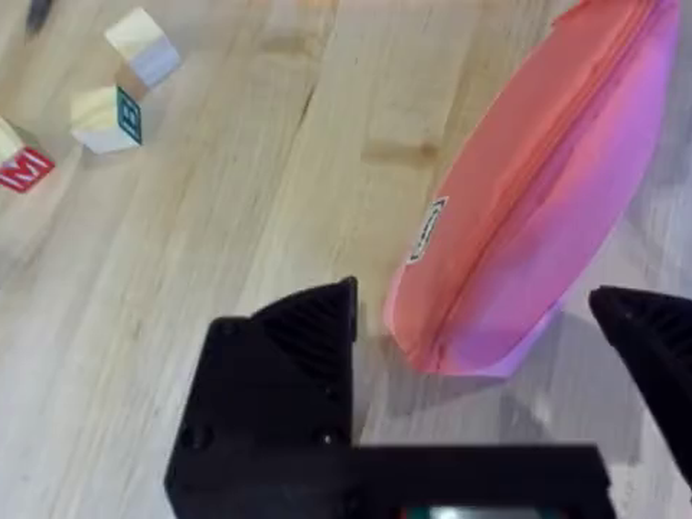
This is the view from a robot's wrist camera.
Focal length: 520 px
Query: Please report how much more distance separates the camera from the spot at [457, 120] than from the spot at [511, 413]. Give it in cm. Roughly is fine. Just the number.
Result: 5
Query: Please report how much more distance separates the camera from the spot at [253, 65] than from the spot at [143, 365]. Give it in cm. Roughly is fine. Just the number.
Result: 5
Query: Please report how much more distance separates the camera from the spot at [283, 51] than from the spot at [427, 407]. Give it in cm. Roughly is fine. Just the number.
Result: 7
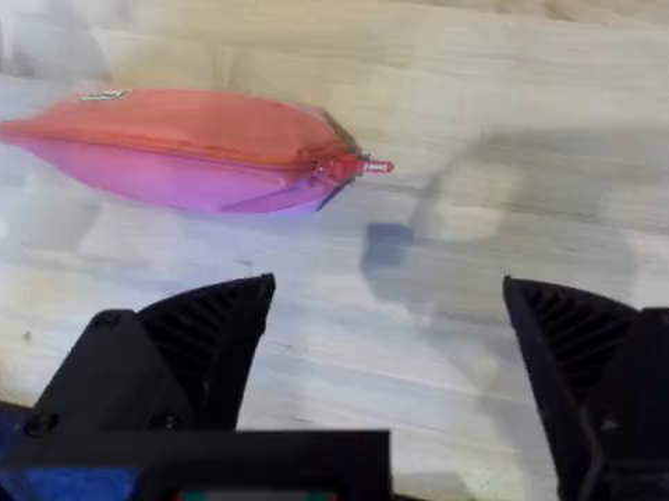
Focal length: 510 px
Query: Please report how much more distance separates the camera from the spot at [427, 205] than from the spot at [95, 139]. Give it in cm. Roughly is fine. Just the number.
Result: 5
